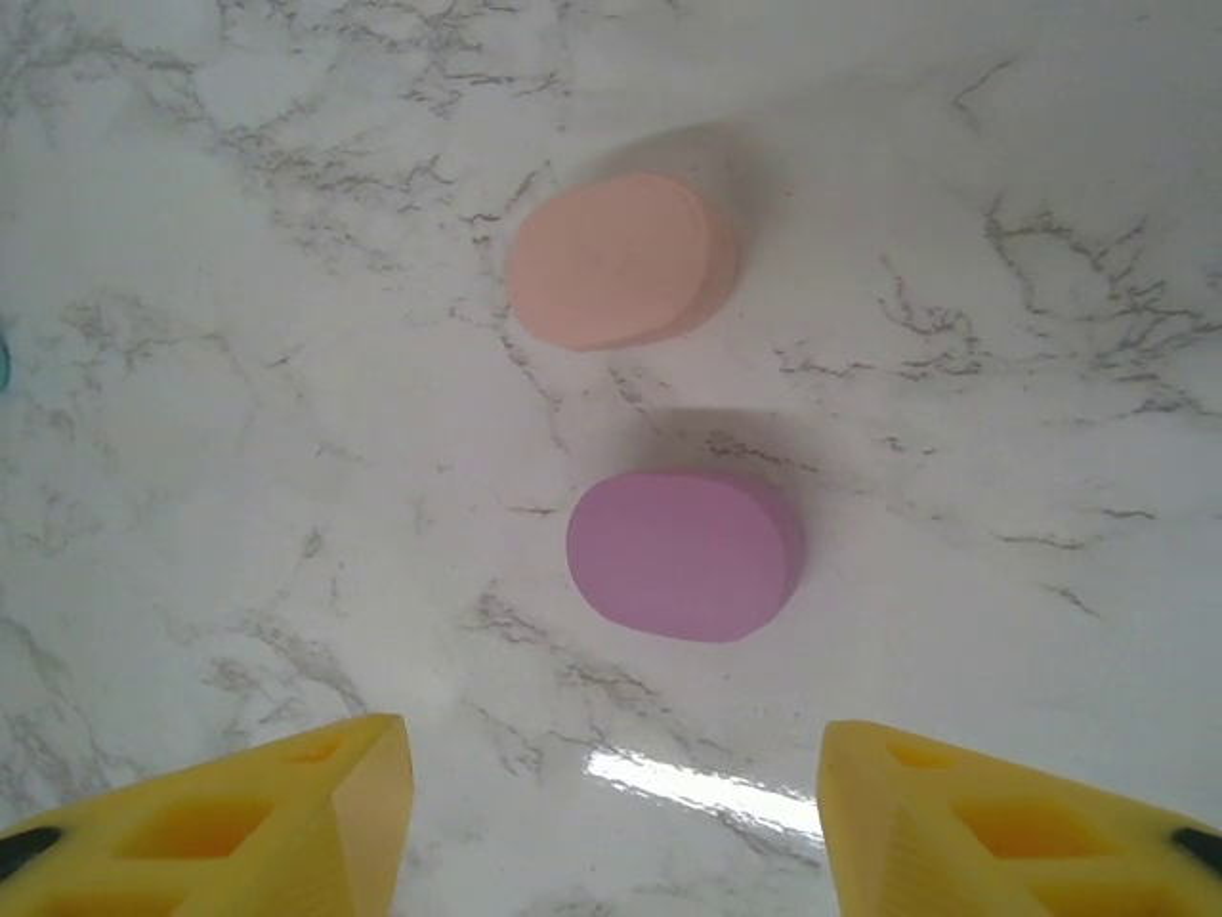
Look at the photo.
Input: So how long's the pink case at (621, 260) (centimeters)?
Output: 6.1
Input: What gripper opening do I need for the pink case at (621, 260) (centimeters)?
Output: 4.1
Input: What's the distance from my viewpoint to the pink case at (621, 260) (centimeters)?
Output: 18.3
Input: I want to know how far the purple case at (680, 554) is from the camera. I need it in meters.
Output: 0.182
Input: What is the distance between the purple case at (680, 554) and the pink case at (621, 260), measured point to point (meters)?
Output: 0.073
